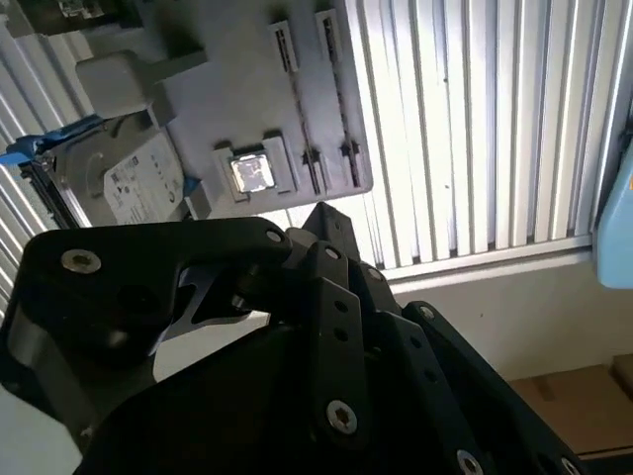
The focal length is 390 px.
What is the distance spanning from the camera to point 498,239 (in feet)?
1.339

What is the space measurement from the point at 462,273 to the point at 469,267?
0.010m

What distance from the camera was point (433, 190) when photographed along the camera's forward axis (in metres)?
0.381

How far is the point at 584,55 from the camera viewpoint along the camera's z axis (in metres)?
0.318

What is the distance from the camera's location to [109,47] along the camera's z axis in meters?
0.315

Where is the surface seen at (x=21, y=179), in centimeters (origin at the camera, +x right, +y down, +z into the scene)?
(-29.2, -5.7, 38.4)

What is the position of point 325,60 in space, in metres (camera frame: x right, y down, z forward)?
(0.008, -0.142, 0.314)

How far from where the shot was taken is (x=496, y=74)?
32.7cm

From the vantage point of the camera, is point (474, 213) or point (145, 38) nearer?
point (145, 38)

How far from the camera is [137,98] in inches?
7.99

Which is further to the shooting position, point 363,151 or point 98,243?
point 363,151

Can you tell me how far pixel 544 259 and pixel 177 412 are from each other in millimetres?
448

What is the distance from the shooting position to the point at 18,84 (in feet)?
1.104

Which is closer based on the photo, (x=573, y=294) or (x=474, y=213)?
(x=474, y=213)

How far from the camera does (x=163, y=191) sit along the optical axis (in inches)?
12.60

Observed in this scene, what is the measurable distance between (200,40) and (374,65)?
0.142m

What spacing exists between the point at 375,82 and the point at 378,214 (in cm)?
12.6

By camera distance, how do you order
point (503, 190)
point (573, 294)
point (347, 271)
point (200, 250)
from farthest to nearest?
1. point (573, 294)
2. point (503, 190)
3. point (347, 271)
4. point (200, 250)

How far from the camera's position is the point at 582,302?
1.532 feet

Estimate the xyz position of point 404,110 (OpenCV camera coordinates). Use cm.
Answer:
(7.8, -11.1, 34.3)

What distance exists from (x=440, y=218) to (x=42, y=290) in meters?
0.375

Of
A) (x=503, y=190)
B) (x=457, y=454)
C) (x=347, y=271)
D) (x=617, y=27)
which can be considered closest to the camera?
(x=457, y=454)

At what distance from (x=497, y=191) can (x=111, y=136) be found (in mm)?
339
